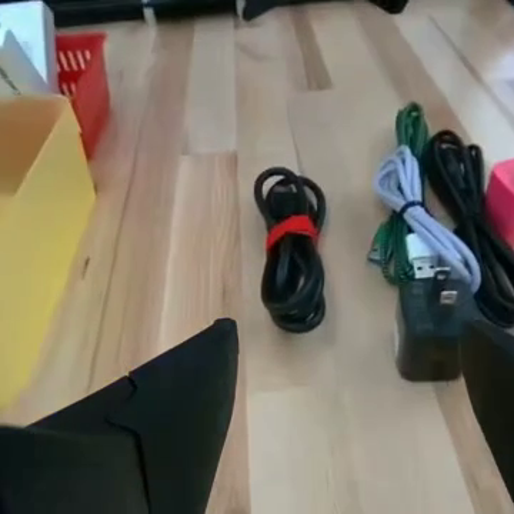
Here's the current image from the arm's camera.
Which side of the frame, right or left, is free of the small plug-in charger block at (437, 307)?
Left.
Which border of the image, right or left, is farther from the small plug-in charger block at (437, 307)?
Left.
